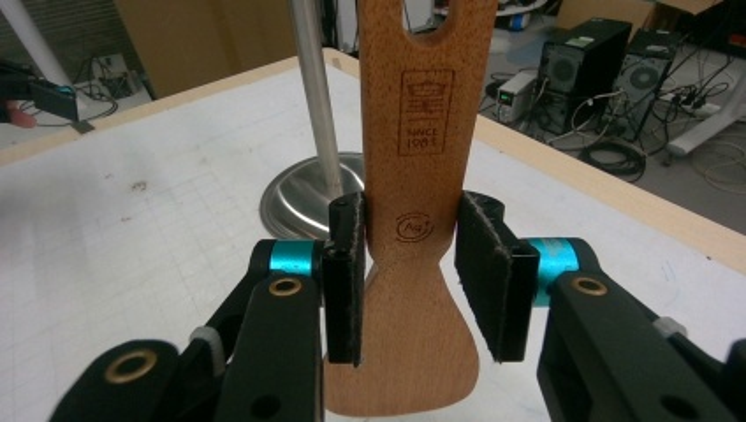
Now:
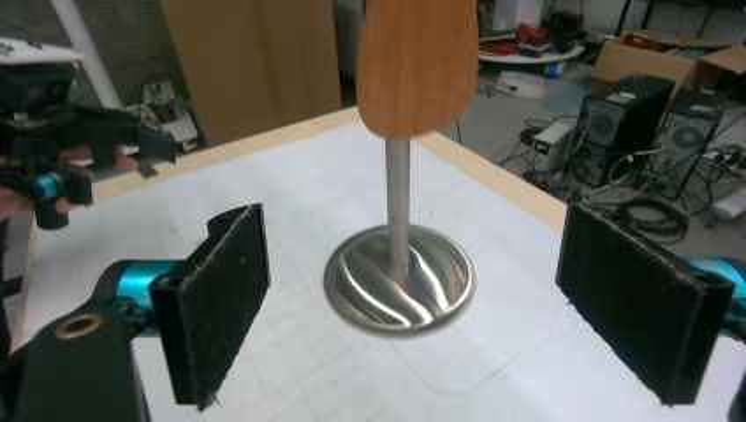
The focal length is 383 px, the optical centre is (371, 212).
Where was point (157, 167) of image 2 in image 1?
[93, 122]
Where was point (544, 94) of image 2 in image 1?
[509, 47]
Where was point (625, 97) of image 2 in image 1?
[583, 41]
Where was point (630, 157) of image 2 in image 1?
[590, 101]
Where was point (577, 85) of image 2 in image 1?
[542, 37]
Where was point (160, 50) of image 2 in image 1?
[106, 20]
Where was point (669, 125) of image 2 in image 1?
[626, 67]
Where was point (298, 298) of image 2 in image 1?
[233, 224]
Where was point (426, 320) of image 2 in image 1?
hidden
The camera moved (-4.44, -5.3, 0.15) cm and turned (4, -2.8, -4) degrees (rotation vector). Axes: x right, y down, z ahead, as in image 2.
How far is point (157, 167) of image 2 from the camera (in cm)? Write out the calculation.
Same point in image 1: (93, 122)
Lens distortion: small
Corrected for the turn = (93, 122) rotated by (-4, 2.8, 4) degrees = (130, 135)
Parallax in y = 135 - 167 = -32 px
Pixels from centre = 135 - 212 = -77 px
Depth = (focal length * move down - pixels from centre * move ahead) / parallax = (383 * (-5.3) - (-77) * 0.15) / (-32) = (-2029.9 - (-11.55)) / (-32) = -2018.35 / (-32) = 63.1 cm
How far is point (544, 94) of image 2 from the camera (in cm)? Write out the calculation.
Same point in image 1: (509, 47)
Lens distortion: small
Corrected for the turn = (509, 47) rotated by (-4, 2.8, 4) degrees = (537, 85)
Parallax in y = 85 - 94 = -9 px, too small to triangulate
Depth by eye ≈ 248.3 cm
